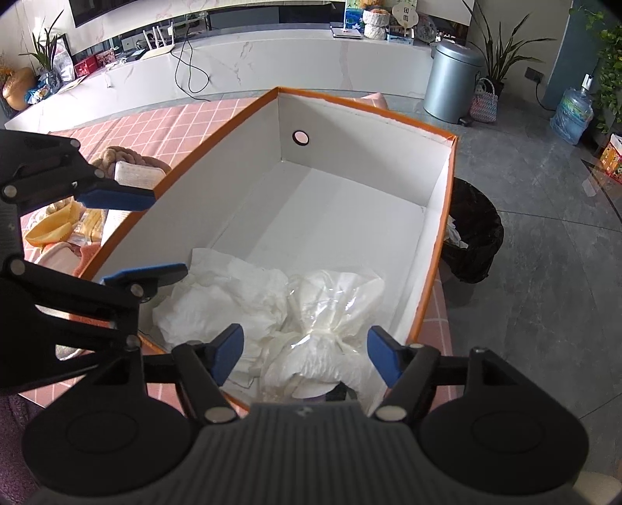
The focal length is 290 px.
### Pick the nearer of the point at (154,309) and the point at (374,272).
the point at (154,309)

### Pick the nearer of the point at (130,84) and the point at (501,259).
the point at (501,259)

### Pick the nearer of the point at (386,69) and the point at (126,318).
the point at (126,318)

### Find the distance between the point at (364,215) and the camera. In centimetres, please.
about 33 cm

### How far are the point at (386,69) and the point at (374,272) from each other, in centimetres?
about 139 cm

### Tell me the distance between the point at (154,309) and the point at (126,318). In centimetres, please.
about 14 cm

